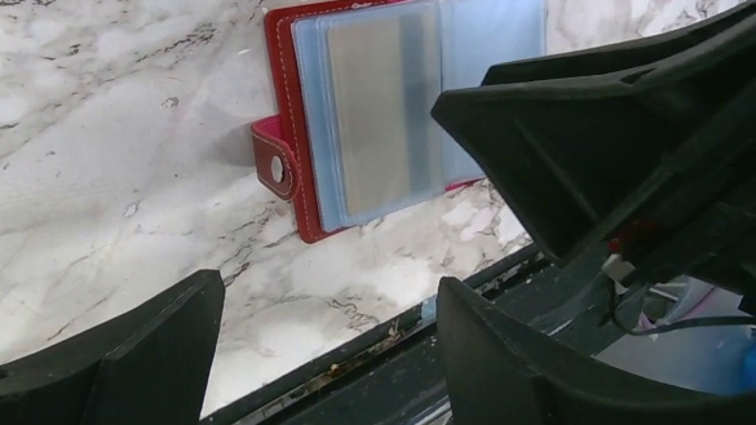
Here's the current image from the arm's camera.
the red card holder seen at (278, 177) distance from fingertips = 2 inches.
